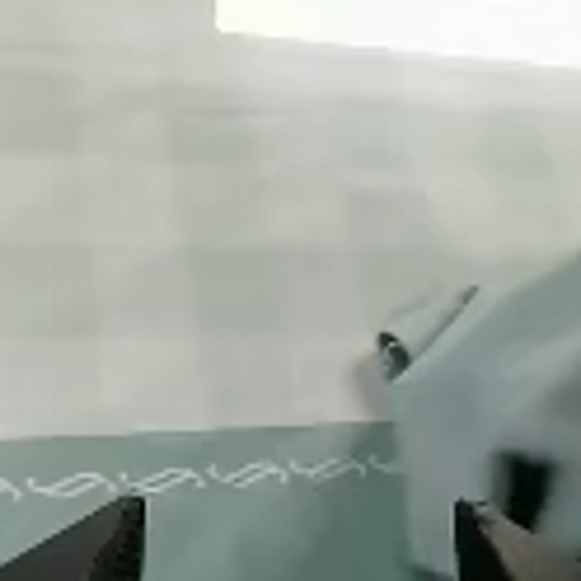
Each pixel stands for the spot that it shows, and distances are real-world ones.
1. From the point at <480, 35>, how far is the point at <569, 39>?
2.1 inches.
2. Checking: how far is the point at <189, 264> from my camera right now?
18.2 inches.
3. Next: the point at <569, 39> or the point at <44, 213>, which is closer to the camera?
The point at <44, 213>.
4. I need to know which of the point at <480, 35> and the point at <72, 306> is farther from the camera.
The point at <480, 35>.
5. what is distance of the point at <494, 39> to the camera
22.4 inches.
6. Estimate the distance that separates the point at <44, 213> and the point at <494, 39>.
9.9 inches.
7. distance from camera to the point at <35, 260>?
17.3 inches.
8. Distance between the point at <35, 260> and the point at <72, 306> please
0.9 inches.
